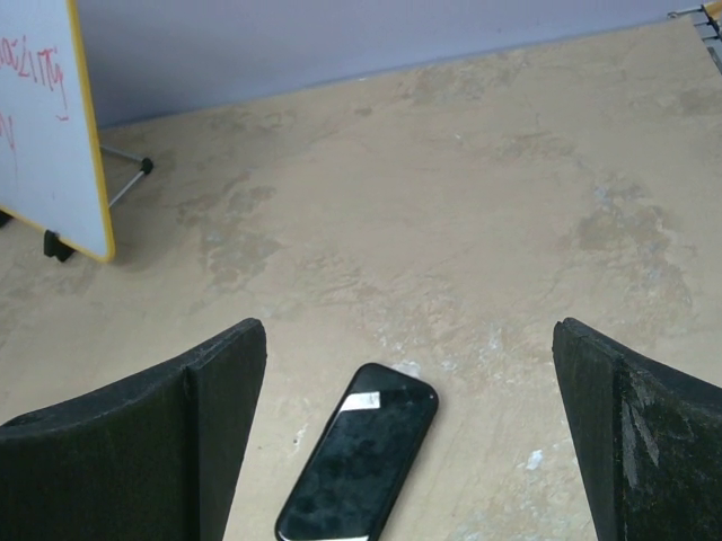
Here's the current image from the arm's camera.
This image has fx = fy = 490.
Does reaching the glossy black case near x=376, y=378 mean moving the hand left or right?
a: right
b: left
b
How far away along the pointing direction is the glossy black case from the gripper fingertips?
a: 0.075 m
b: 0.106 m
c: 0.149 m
b
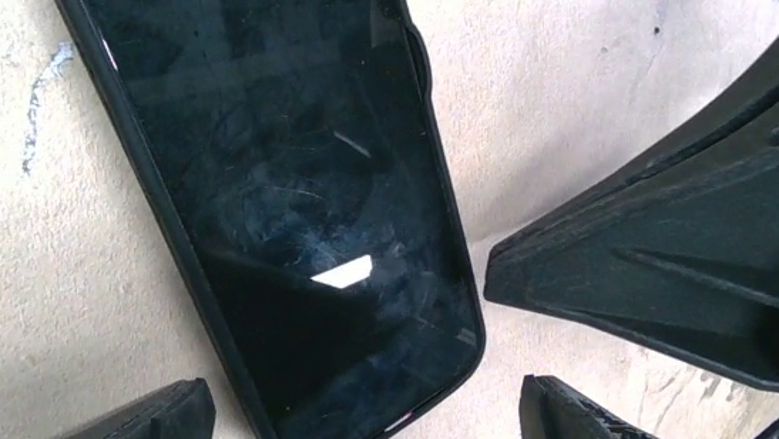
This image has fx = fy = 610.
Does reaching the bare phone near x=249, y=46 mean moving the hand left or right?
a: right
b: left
b
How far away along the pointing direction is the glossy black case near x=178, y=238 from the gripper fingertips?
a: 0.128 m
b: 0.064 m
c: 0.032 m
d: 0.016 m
d
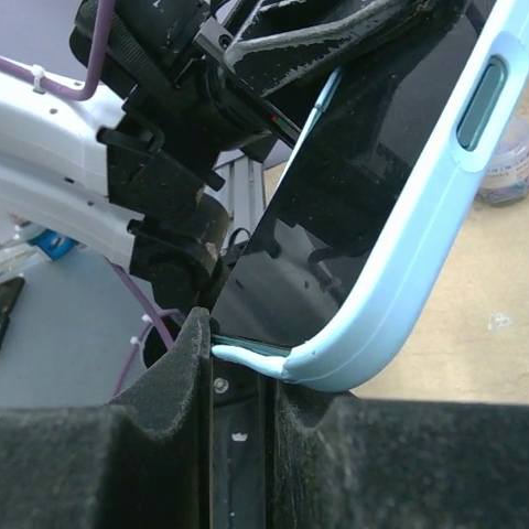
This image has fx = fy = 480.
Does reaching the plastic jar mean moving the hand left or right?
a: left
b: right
b
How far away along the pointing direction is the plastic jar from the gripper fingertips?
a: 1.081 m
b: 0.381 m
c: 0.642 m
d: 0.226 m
d
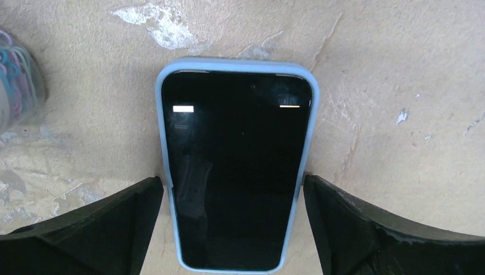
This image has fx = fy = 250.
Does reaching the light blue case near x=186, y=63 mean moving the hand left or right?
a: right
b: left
b
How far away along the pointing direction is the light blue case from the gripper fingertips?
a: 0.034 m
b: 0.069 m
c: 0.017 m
c
